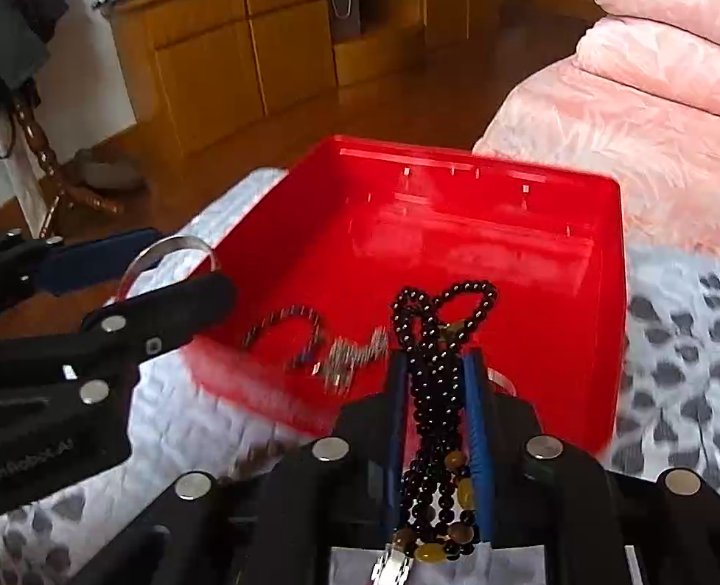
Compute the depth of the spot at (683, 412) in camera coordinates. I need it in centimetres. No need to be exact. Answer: From the viewpoint of this photo, the spot at (683, 412) is 22cm away.
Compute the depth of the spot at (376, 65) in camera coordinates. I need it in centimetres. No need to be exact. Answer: From the viewpoint of this photo, the spot at (376, 65) is 183cm away.
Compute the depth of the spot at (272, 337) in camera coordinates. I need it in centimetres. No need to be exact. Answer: From the viewpoint of this photo, the spot at (272, 337) is 31cm away.
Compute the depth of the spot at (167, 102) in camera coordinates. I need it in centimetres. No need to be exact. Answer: From the viewpoint of this photo, the spot at (167, 102) is 134cm away.
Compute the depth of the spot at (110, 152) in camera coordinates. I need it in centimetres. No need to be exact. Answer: From the viewpoint of this photo, the spot at (110, 152) is 162cm away.
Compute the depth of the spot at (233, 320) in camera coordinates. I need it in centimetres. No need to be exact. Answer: From the viewpoint of this photo, the spot at (233, 320) is 31cm away.
